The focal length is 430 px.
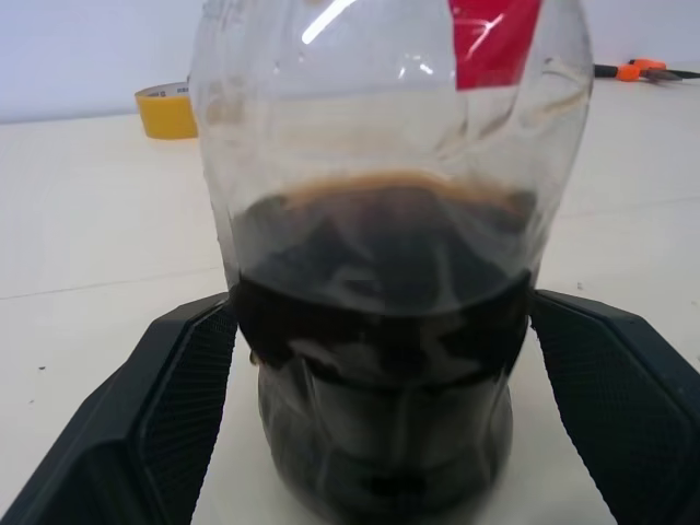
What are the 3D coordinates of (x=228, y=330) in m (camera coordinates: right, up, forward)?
(-0.025, -0.013, 0.090)

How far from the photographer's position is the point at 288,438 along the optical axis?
0.097 m

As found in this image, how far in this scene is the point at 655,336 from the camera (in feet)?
0.233

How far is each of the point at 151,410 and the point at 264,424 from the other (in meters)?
0.047

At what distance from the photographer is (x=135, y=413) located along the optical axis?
0.193 ft

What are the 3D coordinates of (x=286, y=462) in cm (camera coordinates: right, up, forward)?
(-1.4, -4.5, 9.8)

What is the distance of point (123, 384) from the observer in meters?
0.063

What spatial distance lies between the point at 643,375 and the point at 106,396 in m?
0.080

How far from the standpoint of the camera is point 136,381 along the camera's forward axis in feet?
0.208

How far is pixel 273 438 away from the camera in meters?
0.101

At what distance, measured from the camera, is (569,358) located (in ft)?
0.272

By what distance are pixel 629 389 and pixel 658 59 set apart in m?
0.775

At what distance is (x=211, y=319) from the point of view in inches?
3.22

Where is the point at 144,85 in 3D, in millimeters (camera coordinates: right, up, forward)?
(-237, 213, 500)

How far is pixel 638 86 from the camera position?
55.7 cm
